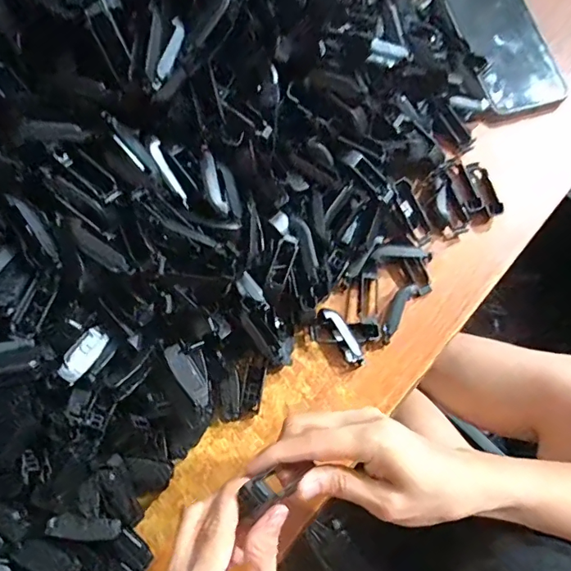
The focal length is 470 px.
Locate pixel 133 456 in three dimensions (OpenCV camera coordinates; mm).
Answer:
(-111, 125, 326)

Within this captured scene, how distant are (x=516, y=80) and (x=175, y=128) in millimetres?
329

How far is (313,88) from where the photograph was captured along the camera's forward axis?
40.5 centimetres

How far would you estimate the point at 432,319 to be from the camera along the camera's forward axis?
15.93 inches

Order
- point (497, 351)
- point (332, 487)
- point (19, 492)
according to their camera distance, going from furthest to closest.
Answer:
point (497, 351)
point (19, 492)
point (332, 487)

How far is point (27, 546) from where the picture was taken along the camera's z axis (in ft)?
0.96

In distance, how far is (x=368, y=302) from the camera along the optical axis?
0.40m

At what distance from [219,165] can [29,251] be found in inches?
5.70

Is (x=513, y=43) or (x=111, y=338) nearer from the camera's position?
(x=111, y=338)

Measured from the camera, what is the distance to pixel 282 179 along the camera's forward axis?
1.259 ft

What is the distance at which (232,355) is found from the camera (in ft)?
1.18

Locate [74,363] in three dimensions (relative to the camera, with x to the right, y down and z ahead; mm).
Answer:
(-145, 54, 314)

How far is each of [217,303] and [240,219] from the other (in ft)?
0.21

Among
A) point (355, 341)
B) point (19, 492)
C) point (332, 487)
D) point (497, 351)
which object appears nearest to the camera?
point (332, 487)

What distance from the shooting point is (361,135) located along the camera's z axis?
0.40 metres

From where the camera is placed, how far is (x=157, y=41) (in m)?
0.32

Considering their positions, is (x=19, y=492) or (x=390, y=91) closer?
(x=19, y=492)

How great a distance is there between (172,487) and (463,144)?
15.50 inches

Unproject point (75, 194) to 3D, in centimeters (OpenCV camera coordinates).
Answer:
(-13.9, -5.8, 31.9)

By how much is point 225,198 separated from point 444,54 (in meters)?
0.26

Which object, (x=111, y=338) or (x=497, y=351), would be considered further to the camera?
(x=497, y=351)

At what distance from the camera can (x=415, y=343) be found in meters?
0.40

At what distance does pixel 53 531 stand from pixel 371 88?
42.3 cm
